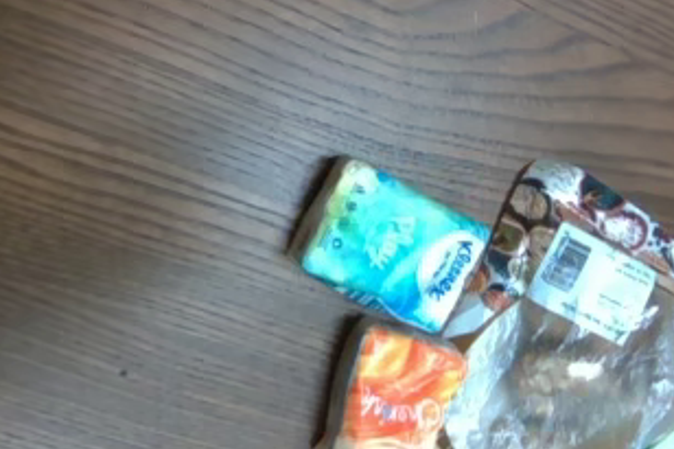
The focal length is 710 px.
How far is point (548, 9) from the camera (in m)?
0.33
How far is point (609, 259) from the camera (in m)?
0.33
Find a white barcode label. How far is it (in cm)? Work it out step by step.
Pixel: (591, 285)
Opposite edges: (543, 259), (643, 309)
Size in pixels = √((643 - 543)² + (309 - 259)²) = 112 px
Physical size ≈ 5.0 cm
Depth = focal length × physical size / size in pixels = 710 × 5.0 / 112 = 31.7 cm
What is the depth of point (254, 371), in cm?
33.7
